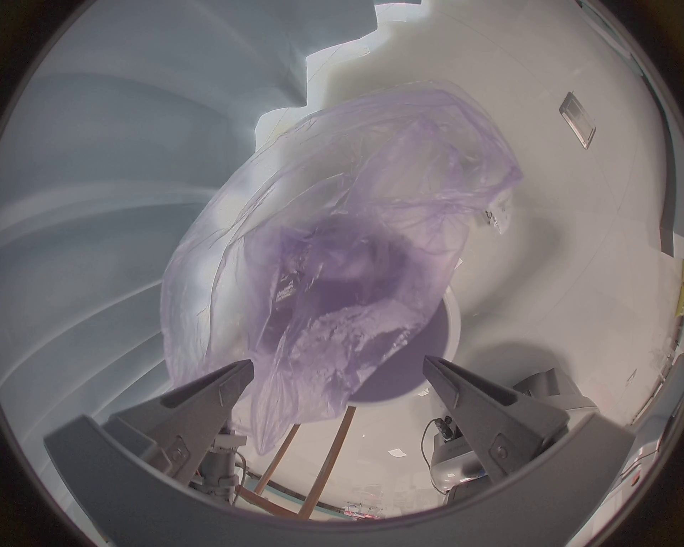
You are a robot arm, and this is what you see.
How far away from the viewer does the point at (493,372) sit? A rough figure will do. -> Approximately 39 centimeters
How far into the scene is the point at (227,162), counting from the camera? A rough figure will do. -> Approximately 26 centimeters
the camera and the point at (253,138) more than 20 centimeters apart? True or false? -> True
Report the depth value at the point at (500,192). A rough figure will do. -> Approximately 23 centimeters
